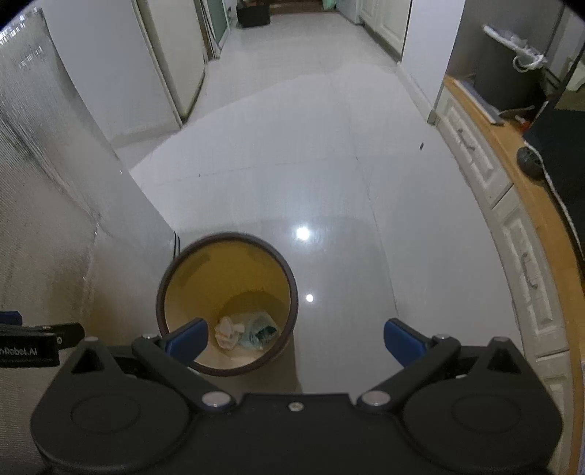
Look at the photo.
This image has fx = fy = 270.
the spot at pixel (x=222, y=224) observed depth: 80.2 cm
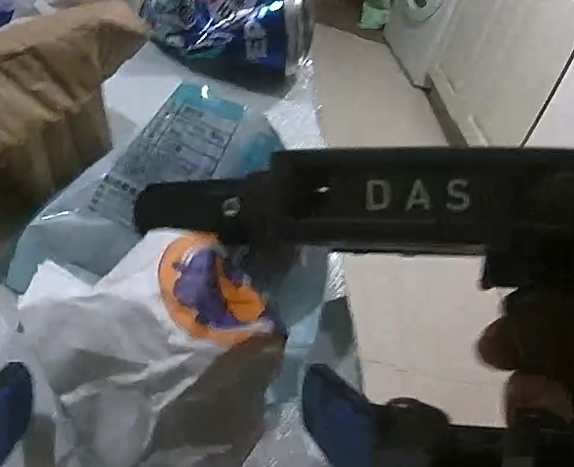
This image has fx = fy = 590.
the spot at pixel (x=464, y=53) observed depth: 222.6 cm
